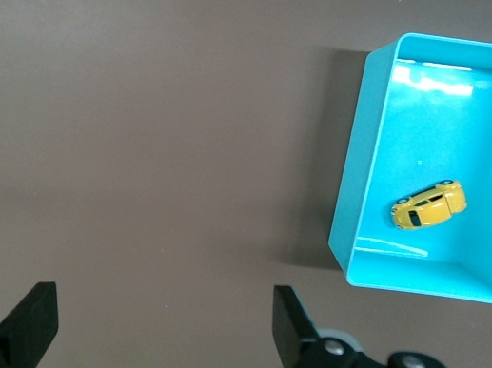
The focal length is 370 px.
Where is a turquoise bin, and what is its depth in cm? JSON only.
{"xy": [423, 122], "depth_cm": 53.9}
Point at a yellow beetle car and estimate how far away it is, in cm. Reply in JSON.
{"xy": [432, 205], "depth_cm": 52.6}
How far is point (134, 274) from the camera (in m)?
0.59
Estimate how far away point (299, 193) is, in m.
0.56
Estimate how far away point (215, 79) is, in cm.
53.4
